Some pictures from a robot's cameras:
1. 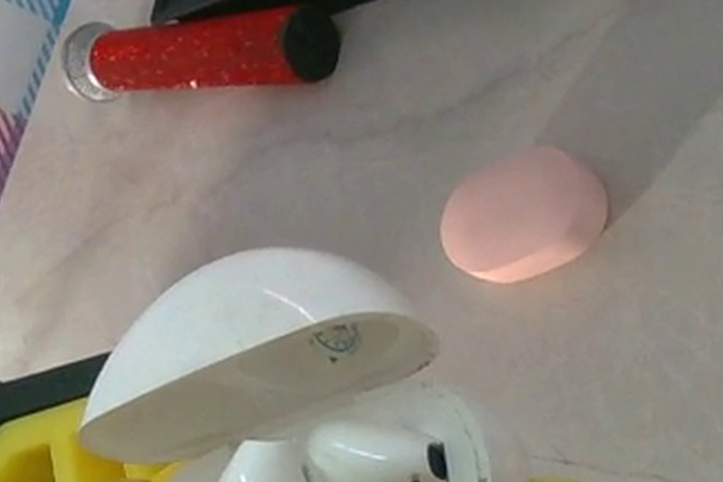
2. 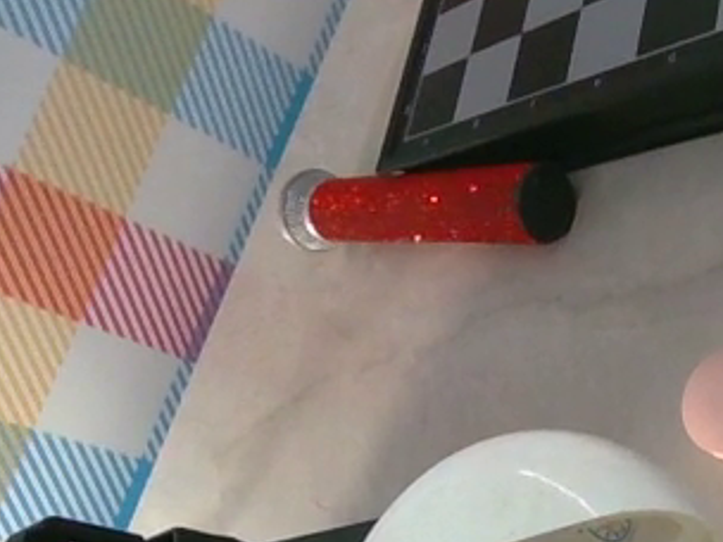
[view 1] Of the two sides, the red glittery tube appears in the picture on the left.
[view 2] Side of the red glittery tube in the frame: right.
